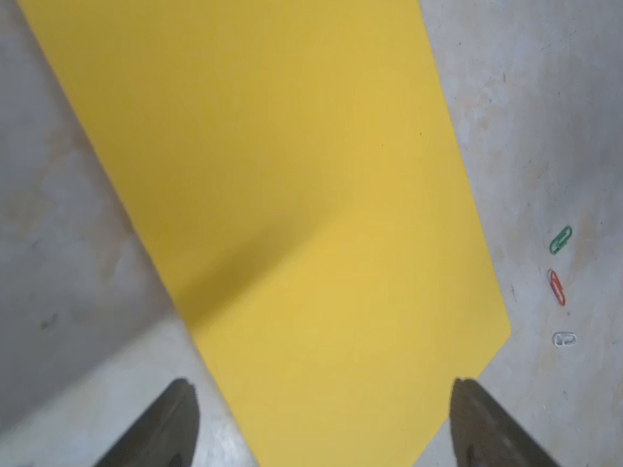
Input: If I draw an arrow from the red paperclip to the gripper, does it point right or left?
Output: Left.
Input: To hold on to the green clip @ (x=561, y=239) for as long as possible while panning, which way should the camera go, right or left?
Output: Right.
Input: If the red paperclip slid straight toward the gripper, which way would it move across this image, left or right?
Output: Left.
